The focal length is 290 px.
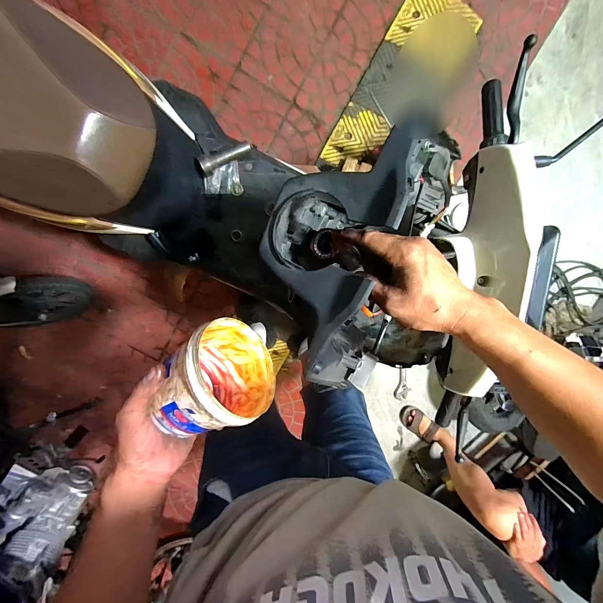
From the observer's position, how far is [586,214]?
1.311m

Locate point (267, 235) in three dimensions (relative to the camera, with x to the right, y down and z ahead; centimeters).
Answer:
(-4.2, -8.2, 35.3)

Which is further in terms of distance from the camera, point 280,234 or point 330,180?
point 280,234

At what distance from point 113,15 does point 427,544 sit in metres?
1.787

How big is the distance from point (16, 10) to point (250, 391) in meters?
0.736

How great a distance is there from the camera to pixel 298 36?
112.4 centimetres

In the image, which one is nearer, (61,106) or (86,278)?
(61,106)

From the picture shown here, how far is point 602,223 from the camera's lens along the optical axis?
1.314 metres

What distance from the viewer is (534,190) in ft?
4.285

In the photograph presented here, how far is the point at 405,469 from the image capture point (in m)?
1.425

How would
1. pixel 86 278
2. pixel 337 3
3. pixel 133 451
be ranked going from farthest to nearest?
1. pixel 86 278
2. pixel 337 3
3. pixel 133 451

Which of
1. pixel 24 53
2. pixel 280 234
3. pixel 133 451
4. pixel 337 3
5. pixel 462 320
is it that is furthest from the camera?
pixel 337 3

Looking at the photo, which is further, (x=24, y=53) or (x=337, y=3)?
(x=337, y=3)

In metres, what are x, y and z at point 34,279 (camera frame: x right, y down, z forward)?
(-0.992, -0.080, 1.068)

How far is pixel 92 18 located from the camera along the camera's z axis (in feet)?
3.616

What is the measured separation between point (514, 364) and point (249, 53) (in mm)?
1411

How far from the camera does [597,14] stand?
44.21 inches

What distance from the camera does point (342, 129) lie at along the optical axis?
1145mm

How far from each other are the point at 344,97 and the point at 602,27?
1.050 m

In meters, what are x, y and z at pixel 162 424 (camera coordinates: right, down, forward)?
(-0.155, 0.138, 0.322)

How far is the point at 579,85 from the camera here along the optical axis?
1162 mm

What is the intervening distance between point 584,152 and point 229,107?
151.6cm

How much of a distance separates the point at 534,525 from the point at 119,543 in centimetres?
125.9
